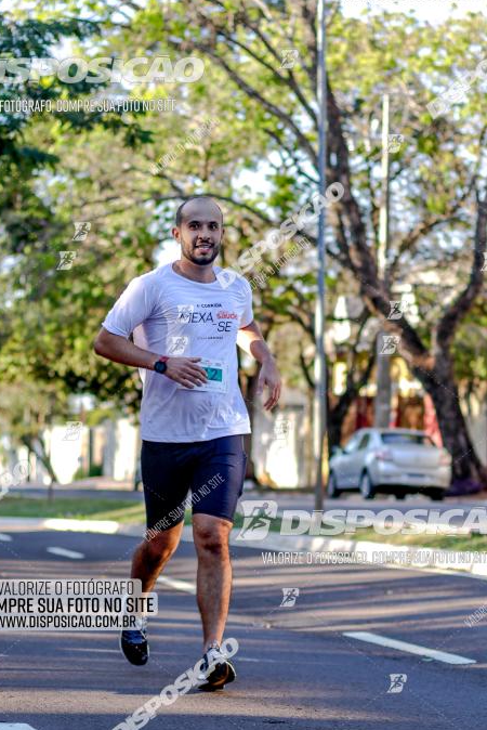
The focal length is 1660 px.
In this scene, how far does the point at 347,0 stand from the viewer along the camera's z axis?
28.1 m

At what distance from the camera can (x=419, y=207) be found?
3508cm

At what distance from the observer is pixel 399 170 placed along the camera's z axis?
34711 millimetres

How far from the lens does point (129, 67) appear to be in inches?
1091

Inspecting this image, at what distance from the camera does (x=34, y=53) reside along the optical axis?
20.1 meters

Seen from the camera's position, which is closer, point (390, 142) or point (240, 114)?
point (390, 142)

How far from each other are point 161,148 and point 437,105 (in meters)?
9.02

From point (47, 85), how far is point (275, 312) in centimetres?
1859

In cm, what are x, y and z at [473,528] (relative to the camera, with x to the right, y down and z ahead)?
(244, 173, 1759)

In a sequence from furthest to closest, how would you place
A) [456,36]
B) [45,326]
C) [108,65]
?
[45,326] > [456,36] > [108,65]

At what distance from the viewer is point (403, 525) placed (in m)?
18.2

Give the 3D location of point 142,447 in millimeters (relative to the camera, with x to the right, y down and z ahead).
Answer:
(-441, 361, 7229)

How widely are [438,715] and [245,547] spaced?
12.1 m

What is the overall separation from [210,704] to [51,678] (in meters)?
1.02

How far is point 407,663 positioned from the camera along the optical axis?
866cm

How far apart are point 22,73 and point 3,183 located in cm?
554

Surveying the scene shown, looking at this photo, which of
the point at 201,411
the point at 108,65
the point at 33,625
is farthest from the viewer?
the point at 108,65

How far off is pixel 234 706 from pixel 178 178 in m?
30.8

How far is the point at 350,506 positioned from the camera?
27.0 metres

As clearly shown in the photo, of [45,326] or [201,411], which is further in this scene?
[45,326]

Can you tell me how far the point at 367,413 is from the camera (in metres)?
56.7

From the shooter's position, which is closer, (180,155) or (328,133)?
(328,133)

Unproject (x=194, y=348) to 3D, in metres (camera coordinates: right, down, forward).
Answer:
(-0.21, -0.07, 7.03)
